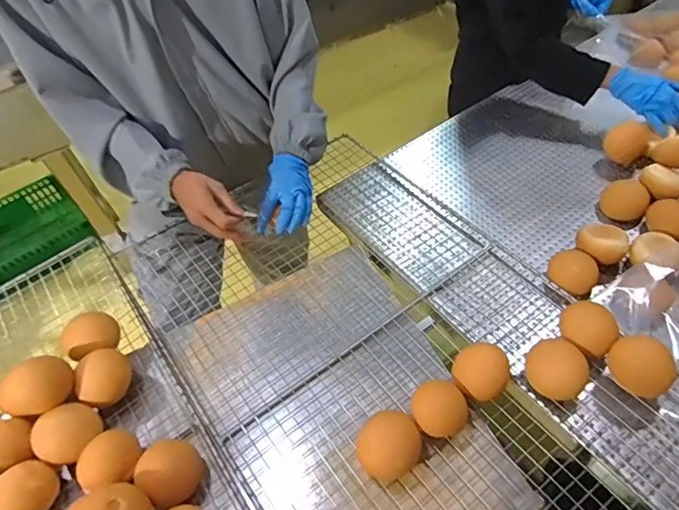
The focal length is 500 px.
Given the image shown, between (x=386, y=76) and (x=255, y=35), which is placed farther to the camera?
(x=386, y=76)

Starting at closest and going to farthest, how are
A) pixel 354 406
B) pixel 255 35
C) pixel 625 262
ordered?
pixel 354 406, pixel 625 262, pixel 255 35

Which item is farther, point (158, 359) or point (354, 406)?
point (158, 359)

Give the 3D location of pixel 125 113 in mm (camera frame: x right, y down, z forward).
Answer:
(-363, -243, 891)

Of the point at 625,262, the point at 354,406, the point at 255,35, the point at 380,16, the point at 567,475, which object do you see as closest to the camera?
the point at 567,475

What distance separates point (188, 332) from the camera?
0.824 meters

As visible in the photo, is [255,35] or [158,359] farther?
[255,35]

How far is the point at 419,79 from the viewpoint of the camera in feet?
6.654

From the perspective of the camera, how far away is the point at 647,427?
599mm

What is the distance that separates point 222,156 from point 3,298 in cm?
43.4

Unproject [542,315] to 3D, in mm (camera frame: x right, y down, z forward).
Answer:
(317, 94, 744)

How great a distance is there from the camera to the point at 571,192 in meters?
0.915

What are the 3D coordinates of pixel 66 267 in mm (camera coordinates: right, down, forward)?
(-471, 21, 920)

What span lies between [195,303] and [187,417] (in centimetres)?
20.2

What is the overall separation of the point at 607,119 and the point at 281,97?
2.145 ft

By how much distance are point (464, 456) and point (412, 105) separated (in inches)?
67.17

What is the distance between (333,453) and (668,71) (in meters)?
1.039

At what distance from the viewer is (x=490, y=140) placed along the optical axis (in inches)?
41.11

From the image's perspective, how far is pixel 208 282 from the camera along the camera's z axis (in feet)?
2.909

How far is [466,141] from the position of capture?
3.455ft

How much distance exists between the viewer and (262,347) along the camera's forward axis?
2.587ft

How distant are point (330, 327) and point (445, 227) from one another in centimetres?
28.0

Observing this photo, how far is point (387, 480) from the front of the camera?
623 mm
